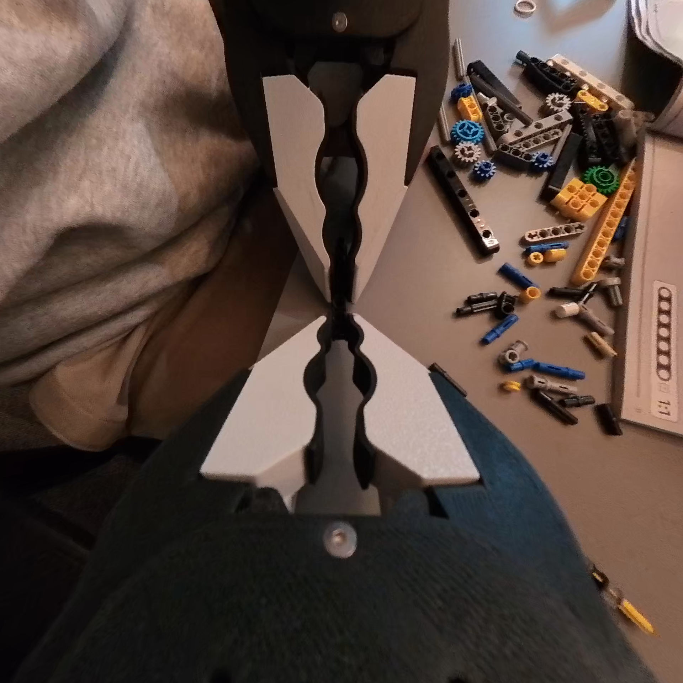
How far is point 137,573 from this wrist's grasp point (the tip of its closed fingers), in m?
0.123

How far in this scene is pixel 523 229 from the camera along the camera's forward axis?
0.184m

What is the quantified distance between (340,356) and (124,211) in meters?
0.124

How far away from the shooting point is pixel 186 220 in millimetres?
162

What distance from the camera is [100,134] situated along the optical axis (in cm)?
12.4

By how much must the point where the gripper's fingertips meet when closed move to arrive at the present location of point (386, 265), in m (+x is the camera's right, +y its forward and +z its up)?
(0.028, 0.027, 0.033)

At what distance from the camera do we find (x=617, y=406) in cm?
15.1

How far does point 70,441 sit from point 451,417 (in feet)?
0.797

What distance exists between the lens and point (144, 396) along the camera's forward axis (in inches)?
8.88

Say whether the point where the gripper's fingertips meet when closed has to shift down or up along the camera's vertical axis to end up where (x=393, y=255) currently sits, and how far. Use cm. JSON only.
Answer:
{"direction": "up", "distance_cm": 4.0}

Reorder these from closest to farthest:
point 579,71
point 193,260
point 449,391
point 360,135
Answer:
point 449,391 → point 360,135 → point 193,260 → point 579,71

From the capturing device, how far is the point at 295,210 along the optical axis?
138 millimetres

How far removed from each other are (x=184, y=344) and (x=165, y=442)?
0.160 m

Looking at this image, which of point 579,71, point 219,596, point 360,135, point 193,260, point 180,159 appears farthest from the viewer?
point 579,71

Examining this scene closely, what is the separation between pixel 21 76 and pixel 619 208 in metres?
0.295

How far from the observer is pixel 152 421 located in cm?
24.1

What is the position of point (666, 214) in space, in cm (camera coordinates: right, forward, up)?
(19.8, 17.5, 7.8)

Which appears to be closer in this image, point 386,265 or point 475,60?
point 386,265

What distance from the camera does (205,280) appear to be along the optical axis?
0.206 m

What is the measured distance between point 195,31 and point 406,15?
117 mm

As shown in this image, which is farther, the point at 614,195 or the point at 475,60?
the point at 475,60

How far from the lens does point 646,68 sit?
21.9 centimetres

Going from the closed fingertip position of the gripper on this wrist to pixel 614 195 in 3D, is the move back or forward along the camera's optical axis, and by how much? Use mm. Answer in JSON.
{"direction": "forward", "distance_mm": 30}

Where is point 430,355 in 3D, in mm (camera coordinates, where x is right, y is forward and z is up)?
(51, 163, -8)

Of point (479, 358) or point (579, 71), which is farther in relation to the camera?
point (579, 71)

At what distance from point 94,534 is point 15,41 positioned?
21.5 centimetres

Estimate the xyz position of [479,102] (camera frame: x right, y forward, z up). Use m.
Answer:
(0.100, 0.208, 0.174)
